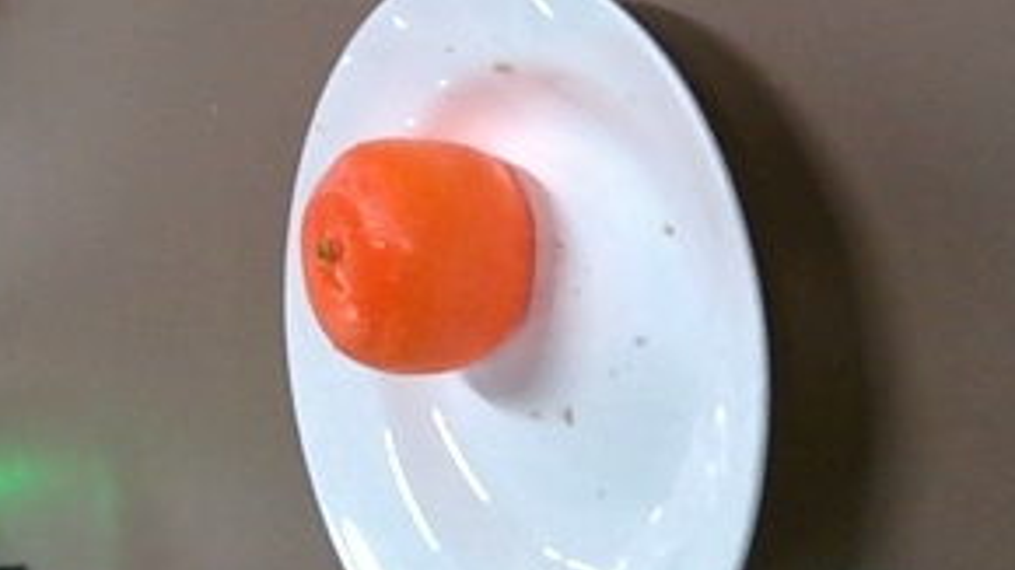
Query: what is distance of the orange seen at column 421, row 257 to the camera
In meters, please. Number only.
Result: 0.395
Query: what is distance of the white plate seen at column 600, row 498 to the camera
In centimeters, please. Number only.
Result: 39.9
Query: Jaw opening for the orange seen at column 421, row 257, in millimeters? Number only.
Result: 71
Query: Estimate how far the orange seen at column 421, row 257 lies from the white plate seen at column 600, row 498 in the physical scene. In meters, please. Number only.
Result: 0.089
